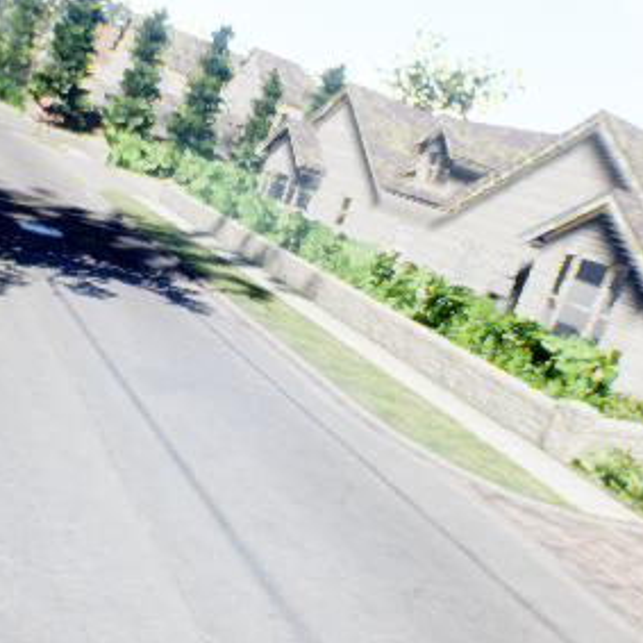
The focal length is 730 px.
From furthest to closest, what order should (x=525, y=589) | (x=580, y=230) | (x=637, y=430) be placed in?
(x=580, y=230) > (x=637, y=430) > (x=525, y=589)

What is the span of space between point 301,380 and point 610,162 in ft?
55.7

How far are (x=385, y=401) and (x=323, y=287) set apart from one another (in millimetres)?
6841

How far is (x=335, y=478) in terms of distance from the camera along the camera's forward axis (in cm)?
831

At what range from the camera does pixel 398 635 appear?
230 inches

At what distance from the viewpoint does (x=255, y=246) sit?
21.4 m

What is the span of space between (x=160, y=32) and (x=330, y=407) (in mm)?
50524

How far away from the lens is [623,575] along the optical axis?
8667 millimetres

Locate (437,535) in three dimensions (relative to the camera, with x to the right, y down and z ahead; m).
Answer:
(1.15, 2.20, 7.89)

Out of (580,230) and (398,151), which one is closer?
(580,230)

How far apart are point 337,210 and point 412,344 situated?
21.6 meters

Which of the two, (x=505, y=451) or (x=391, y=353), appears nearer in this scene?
(x=505, y=451)

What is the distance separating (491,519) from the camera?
8.89 metres

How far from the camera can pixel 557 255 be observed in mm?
23948

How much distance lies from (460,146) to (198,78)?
33230 mm

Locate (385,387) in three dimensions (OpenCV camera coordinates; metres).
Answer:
(1.01, 1.08, 12.65)

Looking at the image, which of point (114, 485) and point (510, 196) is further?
point (510, 196)

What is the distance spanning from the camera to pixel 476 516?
8771 mm

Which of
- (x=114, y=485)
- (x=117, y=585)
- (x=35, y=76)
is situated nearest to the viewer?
(x=117, y=585)

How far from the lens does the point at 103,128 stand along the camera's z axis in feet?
194

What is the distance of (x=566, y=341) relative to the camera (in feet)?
43.6

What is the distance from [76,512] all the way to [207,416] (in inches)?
121

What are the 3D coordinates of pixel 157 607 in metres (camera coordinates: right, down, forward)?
(-1.15, 1.96, 5.01)
